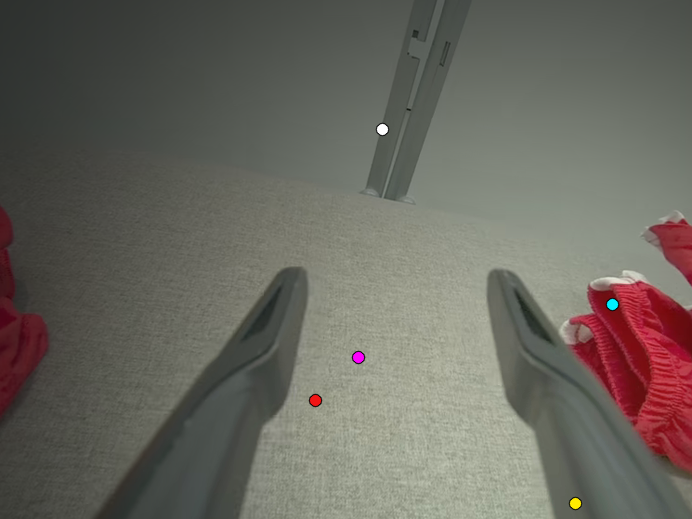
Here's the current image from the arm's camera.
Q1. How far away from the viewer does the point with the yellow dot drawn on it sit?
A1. ~0.060 m

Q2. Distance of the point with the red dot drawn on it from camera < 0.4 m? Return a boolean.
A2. true

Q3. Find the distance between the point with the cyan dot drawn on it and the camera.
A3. ~0.271 m

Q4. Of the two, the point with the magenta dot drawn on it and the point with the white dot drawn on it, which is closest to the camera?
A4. the point with the magenta dot drawn on it

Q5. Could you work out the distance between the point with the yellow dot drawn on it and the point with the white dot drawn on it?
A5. ~0.728 m

